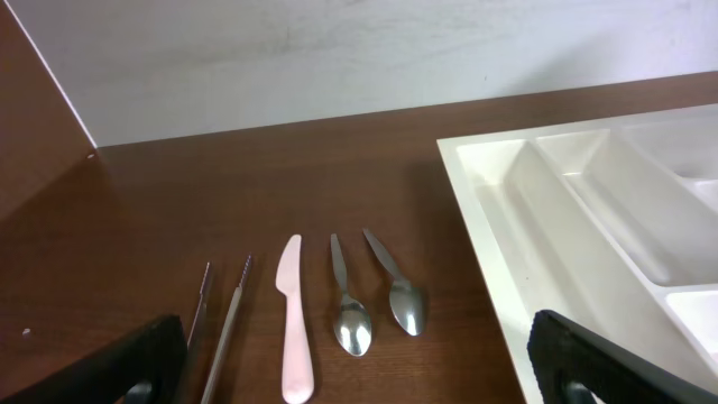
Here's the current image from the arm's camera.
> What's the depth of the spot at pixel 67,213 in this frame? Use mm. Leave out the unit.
484
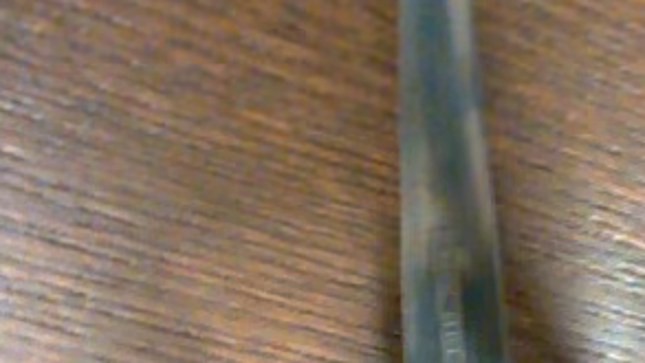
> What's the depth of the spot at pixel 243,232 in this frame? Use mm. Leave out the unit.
88
